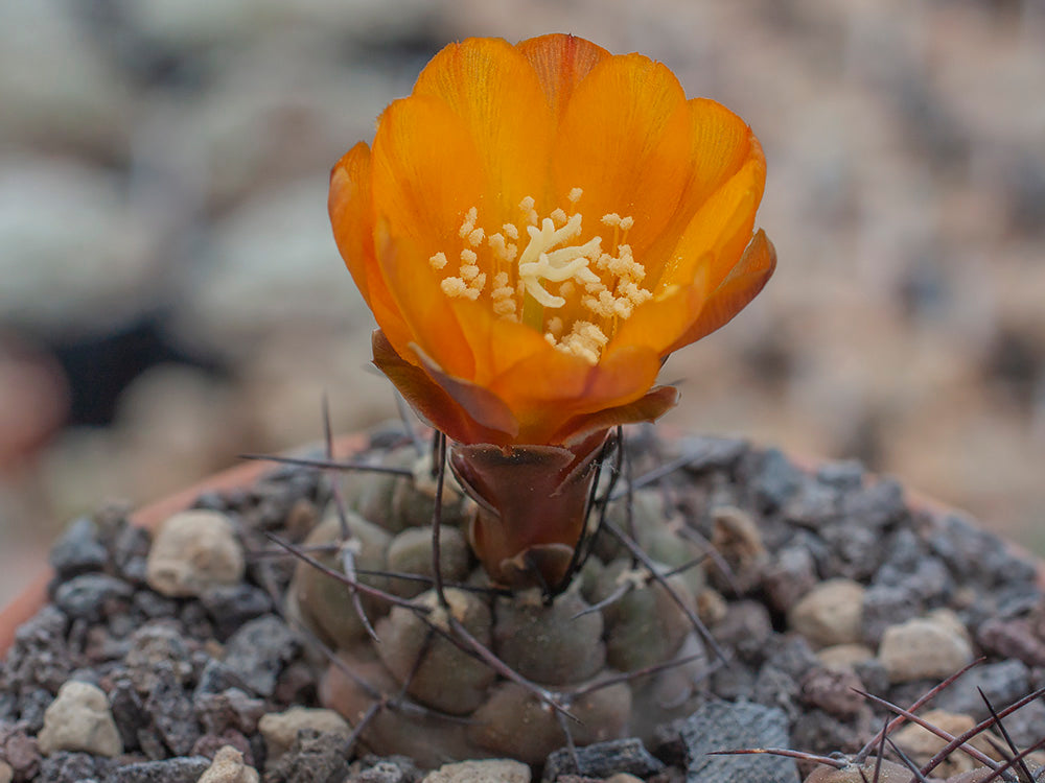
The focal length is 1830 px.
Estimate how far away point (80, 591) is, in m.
0.157
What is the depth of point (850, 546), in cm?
16.7
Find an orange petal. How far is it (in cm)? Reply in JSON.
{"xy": [423, 219], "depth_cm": 12.5}
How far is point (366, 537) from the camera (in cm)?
14.4
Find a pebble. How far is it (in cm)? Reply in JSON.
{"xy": [194, 554], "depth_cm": 15.9}
